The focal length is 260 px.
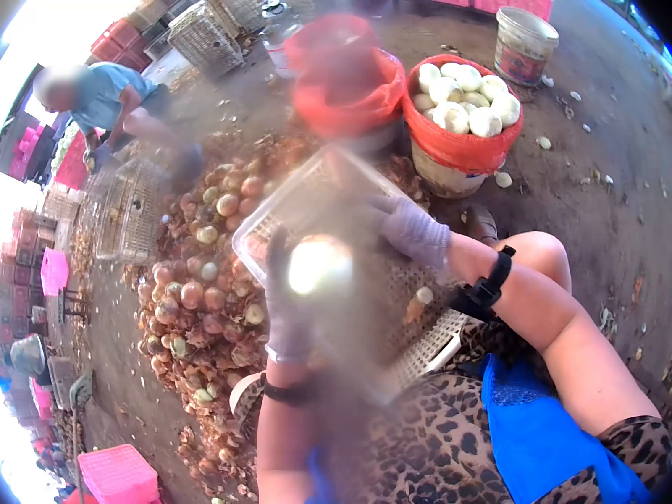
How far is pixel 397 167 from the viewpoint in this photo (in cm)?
78.6

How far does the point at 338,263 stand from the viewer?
11.73 inches

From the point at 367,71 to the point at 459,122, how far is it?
0.36 metres

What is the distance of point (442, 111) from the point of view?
48.2 centimetres

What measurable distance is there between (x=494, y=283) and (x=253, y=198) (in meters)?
0.89

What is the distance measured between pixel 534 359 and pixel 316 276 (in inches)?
13.72

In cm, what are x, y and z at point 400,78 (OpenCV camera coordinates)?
(15.5, -42.1, 50.8)

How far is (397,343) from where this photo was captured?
70.6cm

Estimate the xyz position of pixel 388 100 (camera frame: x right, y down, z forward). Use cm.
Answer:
(12.2, -35.3, 52.0)

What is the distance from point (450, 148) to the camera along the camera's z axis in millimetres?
487

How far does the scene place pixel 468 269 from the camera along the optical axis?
10.94 inches

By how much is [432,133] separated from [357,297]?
0.50 meters

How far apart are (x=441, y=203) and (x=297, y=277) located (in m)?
0.65

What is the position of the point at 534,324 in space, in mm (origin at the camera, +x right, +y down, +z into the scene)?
(245, 87, 239)

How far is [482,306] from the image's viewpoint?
305 mm

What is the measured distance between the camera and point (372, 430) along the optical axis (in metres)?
0.25

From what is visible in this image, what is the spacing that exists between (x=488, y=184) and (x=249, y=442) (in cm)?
99.9

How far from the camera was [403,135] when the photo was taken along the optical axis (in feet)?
2.38
